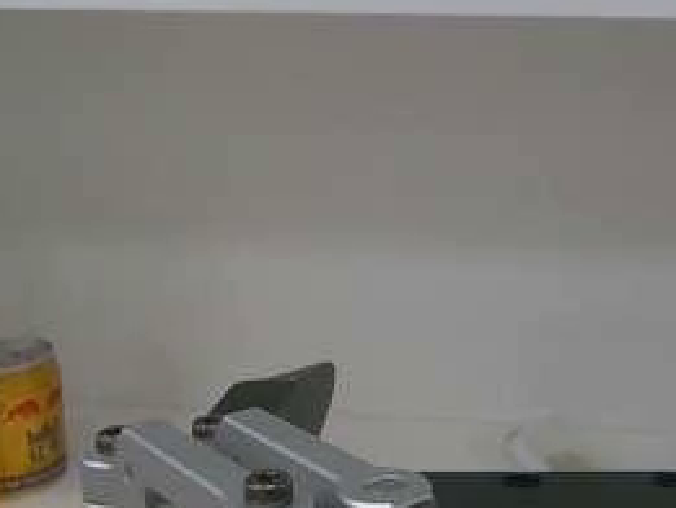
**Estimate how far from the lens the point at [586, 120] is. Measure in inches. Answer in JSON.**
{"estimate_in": 28.0}

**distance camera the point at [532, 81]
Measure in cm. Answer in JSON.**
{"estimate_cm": 71.3}

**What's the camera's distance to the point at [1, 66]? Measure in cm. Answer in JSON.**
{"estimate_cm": 81.7}

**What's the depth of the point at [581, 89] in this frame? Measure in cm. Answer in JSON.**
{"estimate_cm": 70.6}

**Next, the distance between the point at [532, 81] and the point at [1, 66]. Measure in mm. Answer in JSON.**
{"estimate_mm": 404}

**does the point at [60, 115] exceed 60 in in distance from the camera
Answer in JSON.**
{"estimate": false}

